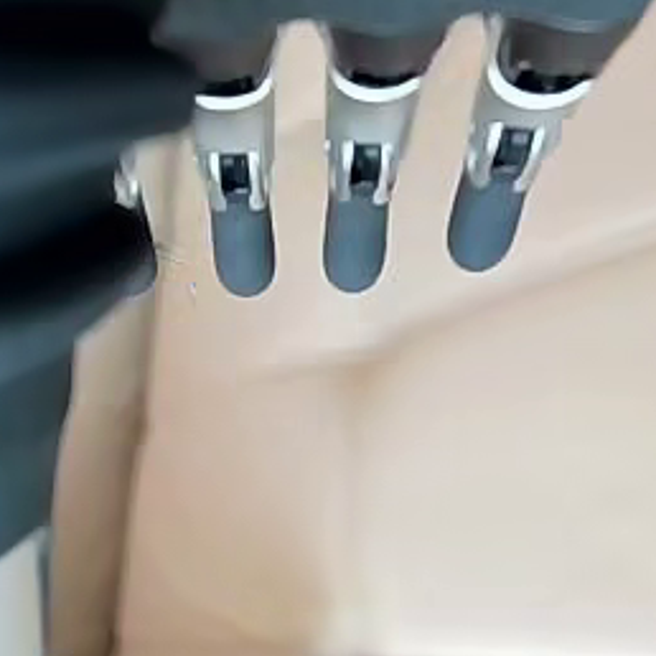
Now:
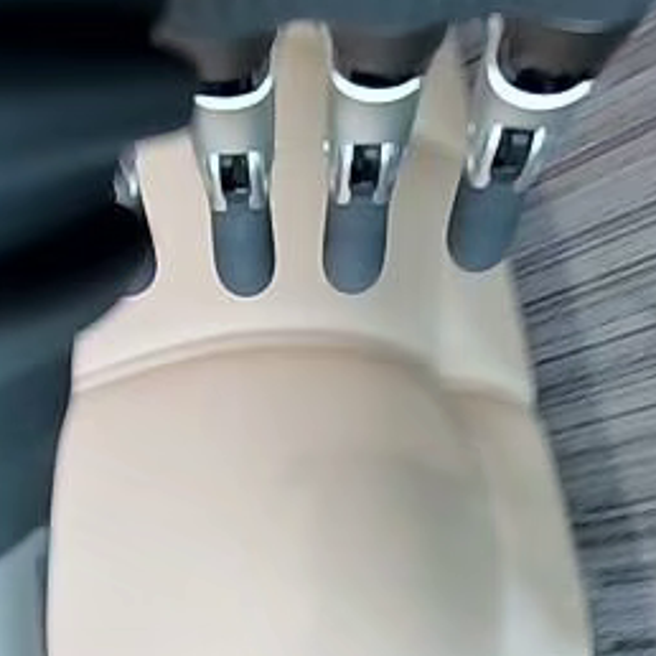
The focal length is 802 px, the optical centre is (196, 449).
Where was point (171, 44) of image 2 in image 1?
on the gripper
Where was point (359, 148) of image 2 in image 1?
on the gripper
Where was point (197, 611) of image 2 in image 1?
out of view
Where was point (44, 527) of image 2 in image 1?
on the gripper
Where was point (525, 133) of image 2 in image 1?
on the gripper
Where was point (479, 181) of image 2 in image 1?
on the gripper
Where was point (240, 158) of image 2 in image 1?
on the gripper
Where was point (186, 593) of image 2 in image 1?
out of view
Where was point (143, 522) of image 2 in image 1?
out of view
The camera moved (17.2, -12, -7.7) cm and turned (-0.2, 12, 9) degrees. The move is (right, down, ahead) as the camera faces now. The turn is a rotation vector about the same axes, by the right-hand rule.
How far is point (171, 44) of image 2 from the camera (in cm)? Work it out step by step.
Match in image 1: it moves with the camera, so can't triangulate
Depth: about 6.7 cm
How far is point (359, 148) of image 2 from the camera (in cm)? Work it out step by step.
Match in image 1: it moves with the camera, so can't triangulate
Depth: about 14.9 cm
